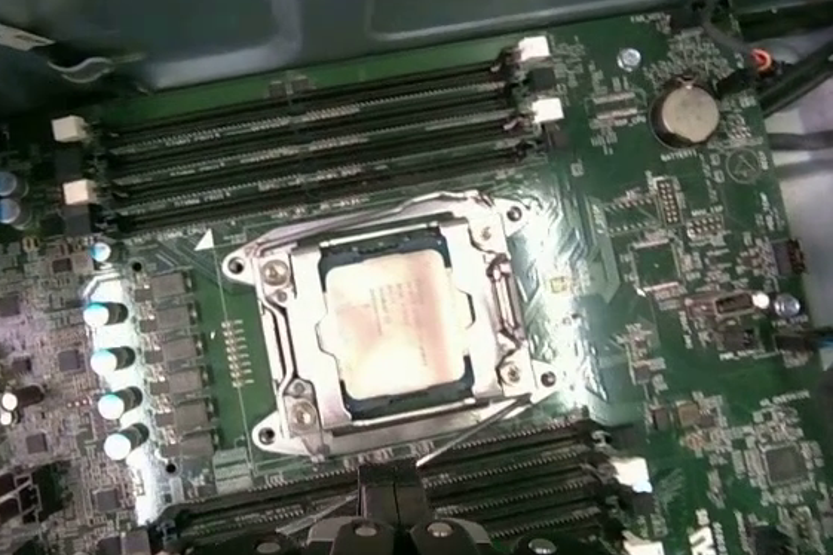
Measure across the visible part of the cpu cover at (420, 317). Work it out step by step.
Real size ≈ 8.2 cm
Endpoints: (266, 348), (517, 298)
Apparent size = √((517 - 266)² + (348 - 298)²) = 256 px
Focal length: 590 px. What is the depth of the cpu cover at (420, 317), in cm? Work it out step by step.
Depth = focal length · real size / apparent size = 590 · 8.2 / 256 = 18.9 cm
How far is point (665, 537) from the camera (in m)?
0.193
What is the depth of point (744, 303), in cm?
18.8
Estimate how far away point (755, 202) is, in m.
0.204
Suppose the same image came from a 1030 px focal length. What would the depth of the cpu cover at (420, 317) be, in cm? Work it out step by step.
Depth = focal length · real size / apparent size = 1030 · 8.2 / 256 = 33.0 cm
